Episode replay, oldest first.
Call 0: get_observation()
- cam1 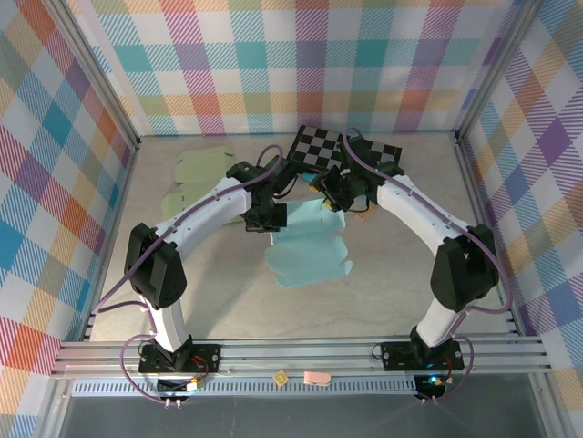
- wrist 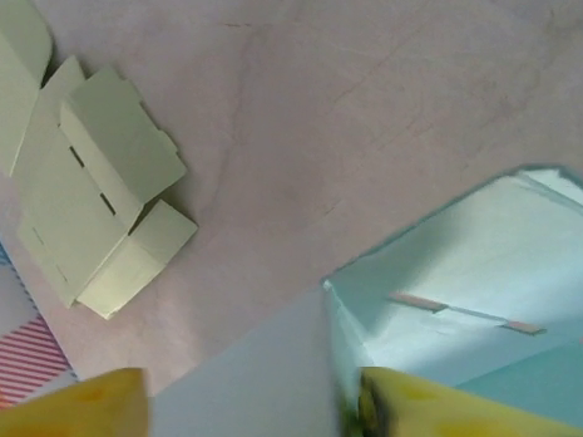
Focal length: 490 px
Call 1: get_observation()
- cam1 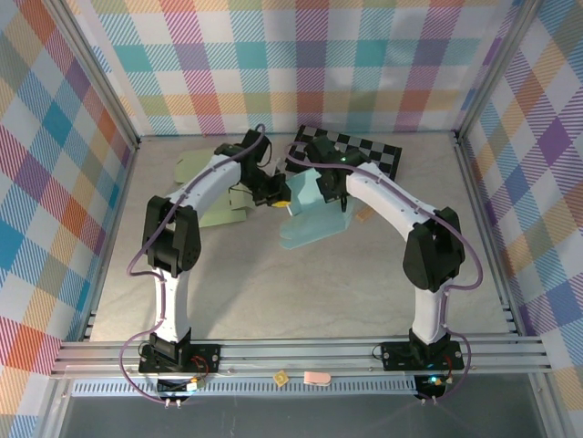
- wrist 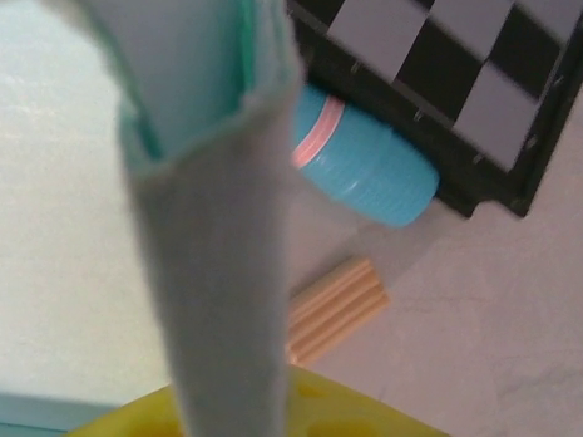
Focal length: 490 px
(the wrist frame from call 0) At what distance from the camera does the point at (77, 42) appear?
Roughly 35.4 centimetres
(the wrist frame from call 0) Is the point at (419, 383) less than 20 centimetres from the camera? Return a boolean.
True
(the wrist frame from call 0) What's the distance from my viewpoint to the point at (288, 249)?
Roughly 31.1 centimetres
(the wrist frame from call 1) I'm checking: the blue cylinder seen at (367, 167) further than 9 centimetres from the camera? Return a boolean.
True
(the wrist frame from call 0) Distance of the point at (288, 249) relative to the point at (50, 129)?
Roughly 22.5 centimetres
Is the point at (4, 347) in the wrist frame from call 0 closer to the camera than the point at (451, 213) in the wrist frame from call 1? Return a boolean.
False
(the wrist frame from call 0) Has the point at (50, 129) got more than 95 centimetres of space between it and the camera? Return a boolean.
False
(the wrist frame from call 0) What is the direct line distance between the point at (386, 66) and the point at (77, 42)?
Roughly 24.8 centimetres
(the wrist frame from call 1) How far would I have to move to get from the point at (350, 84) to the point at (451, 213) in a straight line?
Roughly 11.5 centimetres
